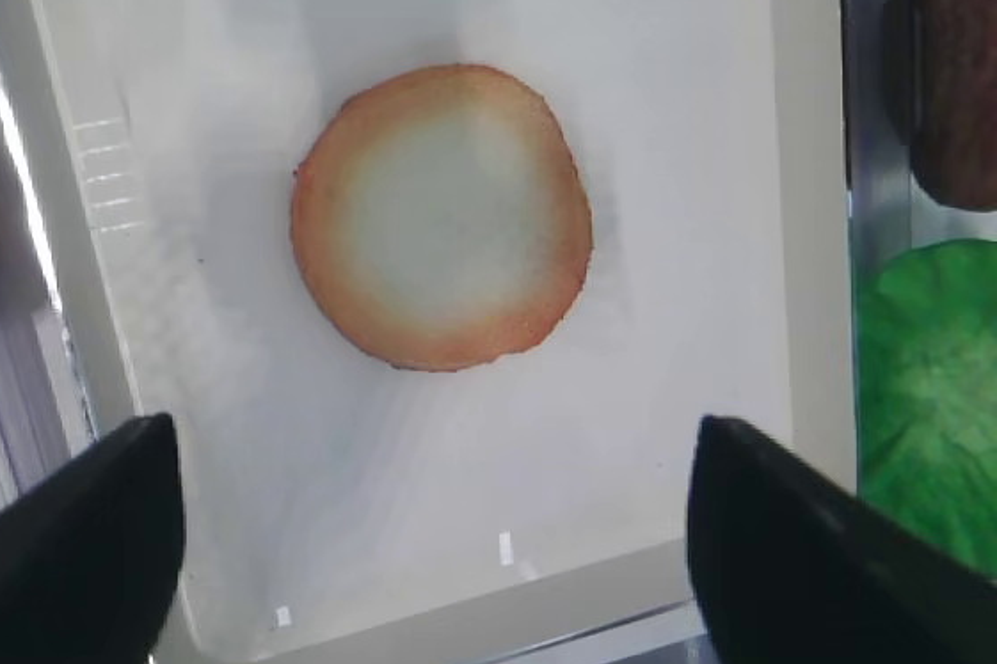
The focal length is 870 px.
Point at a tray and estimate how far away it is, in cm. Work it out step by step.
Location: (398, 528)
Opposite edges: (60, 288), (845, 263)
Size in the image = √((845 − 60)² + (288 − 263)²) = 785 px
Physical size ≈ 25.7 cm
Depth = focal length × physical size ÷ size in the image = 870 × 25.7 ÷ 785 = 28.5 cm
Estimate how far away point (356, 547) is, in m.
0.30
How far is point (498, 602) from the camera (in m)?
0.31
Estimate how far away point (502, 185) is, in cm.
27.0
